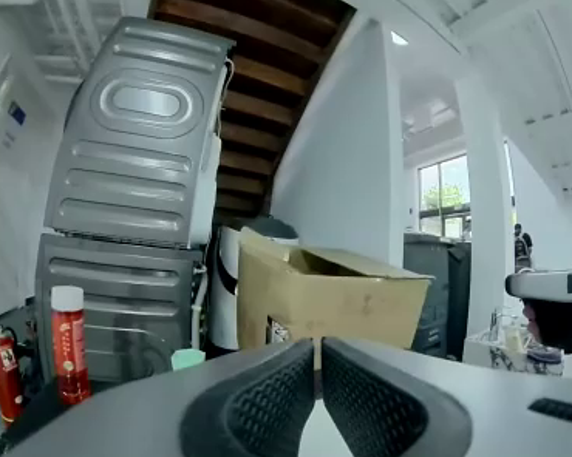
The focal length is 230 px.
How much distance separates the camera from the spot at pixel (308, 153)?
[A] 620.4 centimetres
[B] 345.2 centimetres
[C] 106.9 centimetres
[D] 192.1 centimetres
D
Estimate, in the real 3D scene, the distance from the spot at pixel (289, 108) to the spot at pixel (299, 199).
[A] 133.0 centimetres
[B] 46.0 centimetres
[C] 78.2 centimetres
C
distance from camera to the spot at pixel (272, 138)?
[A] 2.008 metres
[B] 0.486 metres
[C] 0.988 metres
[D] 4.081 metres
A
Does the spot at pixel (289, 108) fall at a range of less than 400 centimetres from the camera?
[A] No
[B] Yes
B
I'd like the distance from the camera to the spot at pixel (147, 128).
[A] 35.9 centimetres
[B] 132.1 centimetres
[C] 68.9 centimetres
C
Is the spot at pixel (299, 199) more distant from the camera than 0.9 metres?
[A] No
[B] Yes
B
